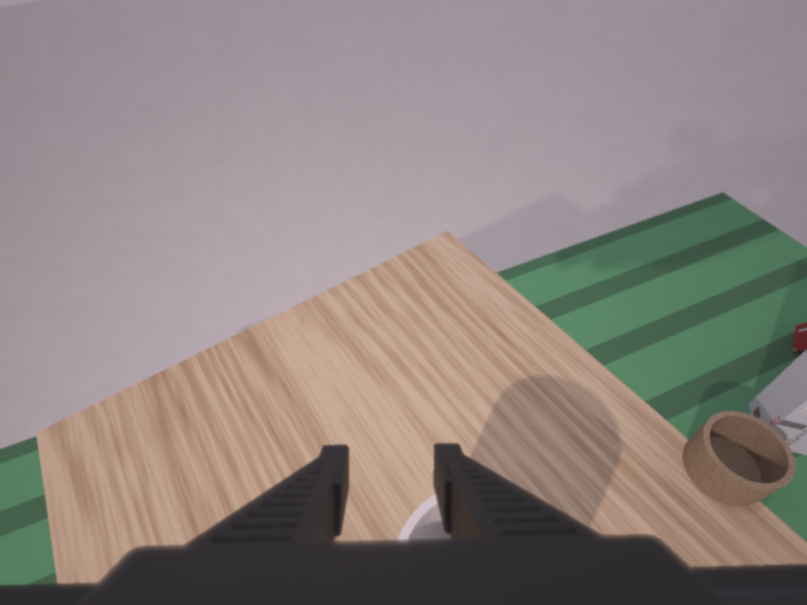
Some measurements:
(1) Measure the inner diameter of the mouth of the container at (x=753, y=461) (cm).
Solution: 4.6 centimetres
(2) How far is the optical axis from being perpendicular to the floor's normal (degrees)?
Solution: 49°
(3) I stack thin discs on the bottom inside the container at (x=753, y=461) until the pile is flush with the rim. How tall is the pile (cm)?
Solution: 3.1 centimetres
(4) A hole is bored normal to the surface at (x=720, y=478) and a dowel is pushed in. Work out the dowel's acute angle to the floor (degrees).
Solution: 1°
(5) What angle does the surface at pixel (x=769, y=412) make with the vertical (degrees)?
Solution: 0°
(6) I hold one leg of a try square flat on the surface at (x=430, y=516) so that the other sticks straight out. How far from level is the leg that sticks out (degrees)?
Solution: 3°
